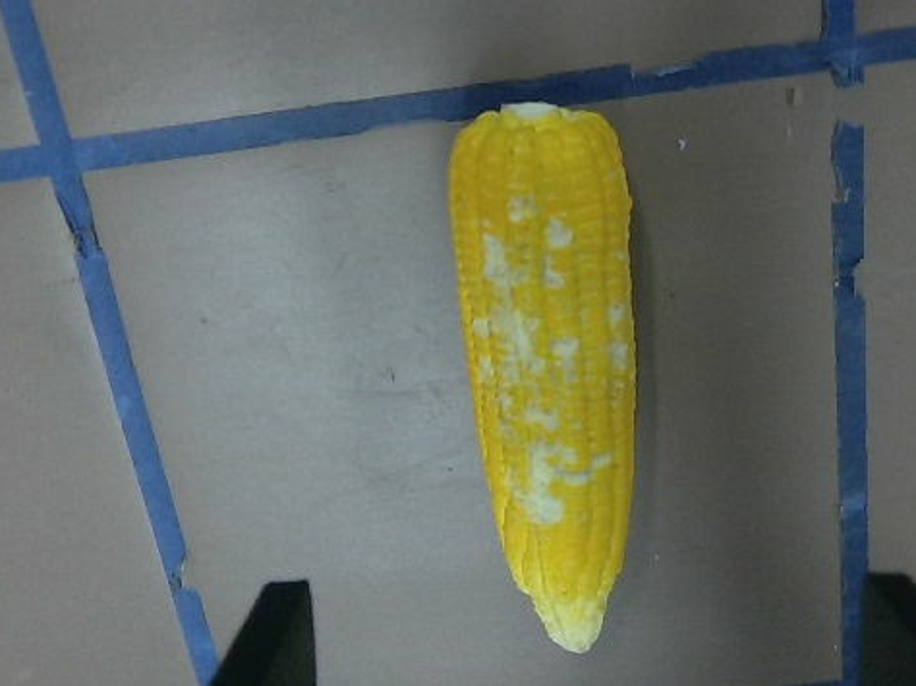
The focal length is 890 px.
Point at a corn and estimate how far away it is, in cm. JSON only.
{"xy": [540, 201], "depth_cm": 22.8}
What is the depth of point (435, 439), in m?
0.31
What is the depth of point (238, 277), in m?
0.29
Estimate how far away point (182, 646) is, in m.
0.34
